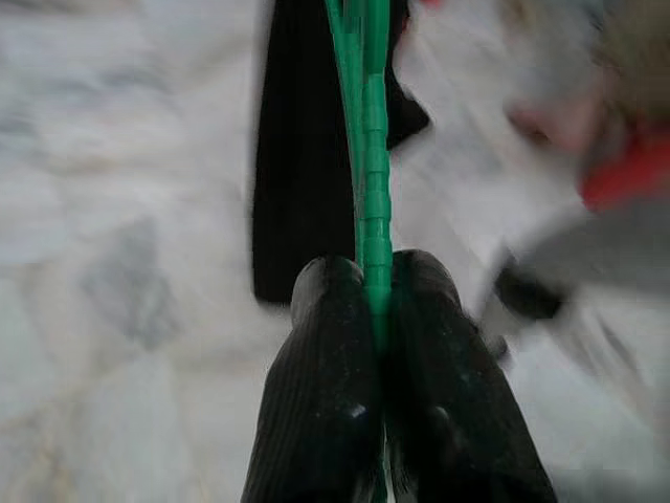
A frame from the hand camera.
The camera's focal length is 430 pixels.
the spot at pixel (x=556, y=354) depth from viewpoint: 85 cm
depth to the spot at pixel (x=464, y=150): 98 cm
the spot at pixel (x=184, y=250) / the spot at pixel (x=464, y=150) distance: 65 cm
